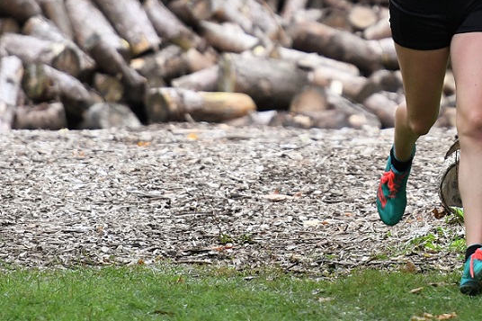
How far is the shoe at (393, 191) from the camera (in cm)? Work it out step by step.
Opposite edges: (392, 147), (383, 222)
Physical size parallel to the image plane ≈ 21.5 cm
Size in the image = √((392 - 383)² + (222 - 147)²) = 76 px
Focal length ≈ 7580 px
Distance = focal length × physical size / size in the image = 7580 × 21.5 / 76 = 2144.3 cm
